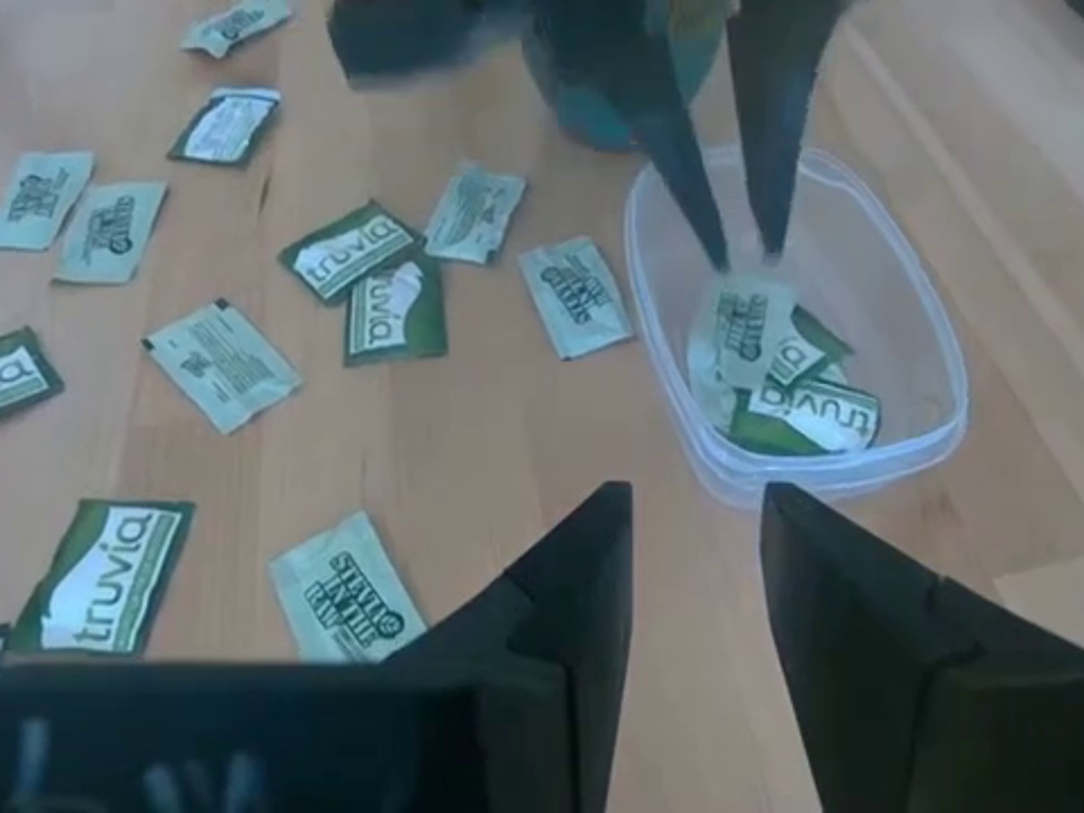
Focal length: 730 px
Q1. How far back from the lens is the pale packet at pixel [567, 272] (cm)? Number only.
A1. 31.0

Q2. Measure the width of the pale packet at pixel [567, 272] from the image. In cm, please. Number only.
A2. 3.5

